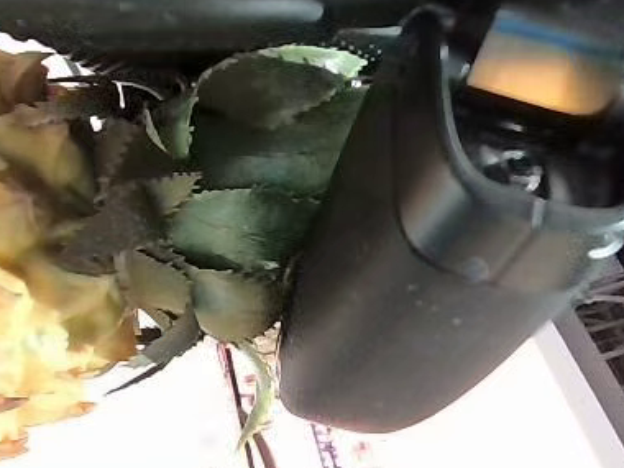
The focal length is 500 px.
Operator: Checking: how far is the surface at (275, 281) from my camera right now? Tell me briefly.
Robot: Roughly 8.8 cm.
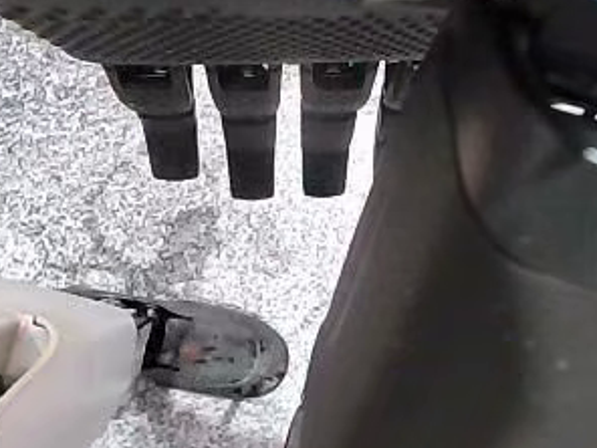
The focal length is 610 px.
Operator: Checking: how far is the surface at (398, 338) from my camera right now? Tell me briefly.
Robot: Roughly 6.2 cm.
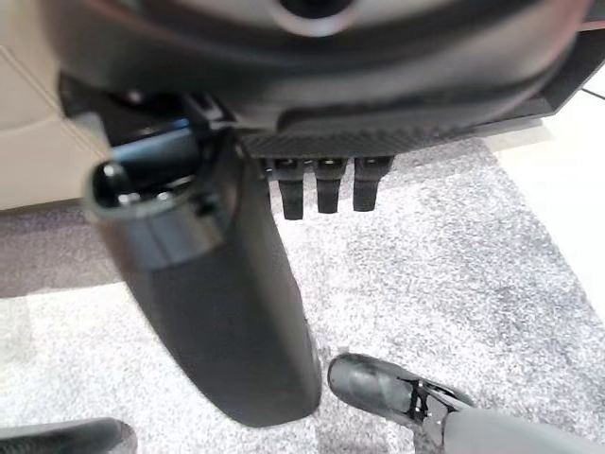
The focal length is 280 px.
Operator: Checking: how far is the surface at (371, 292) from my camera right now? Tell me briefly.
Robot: Roughly 44.1 cm.
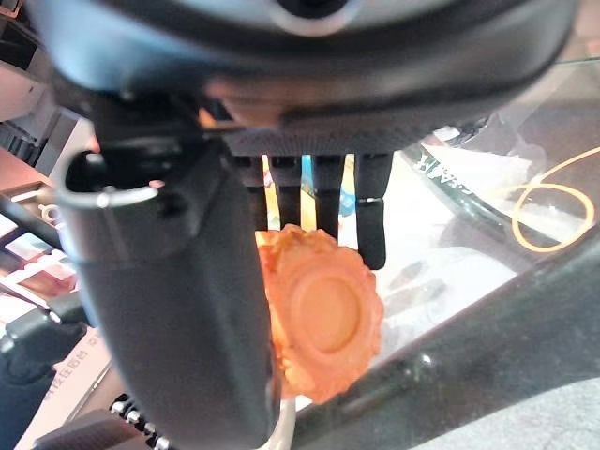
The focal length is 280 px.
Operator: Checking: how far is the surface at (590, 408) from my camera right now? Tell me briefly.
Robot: Roughly 13.8 cm.
